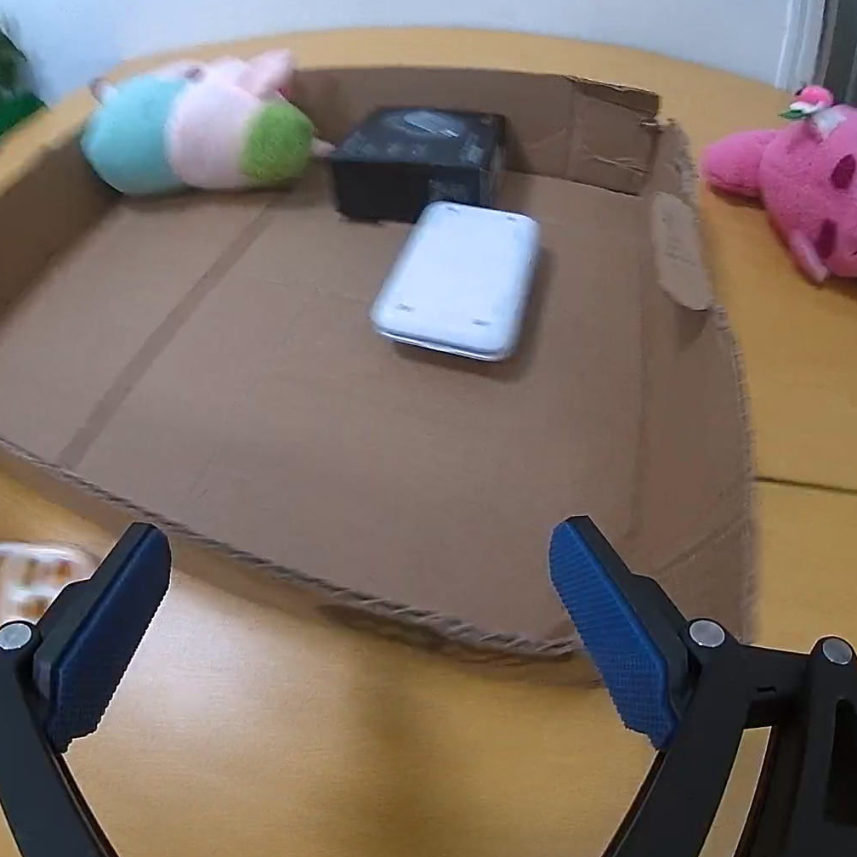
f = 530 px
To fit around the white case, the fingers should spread 7 cm.
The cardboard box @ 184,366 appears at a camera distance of 28 cm.
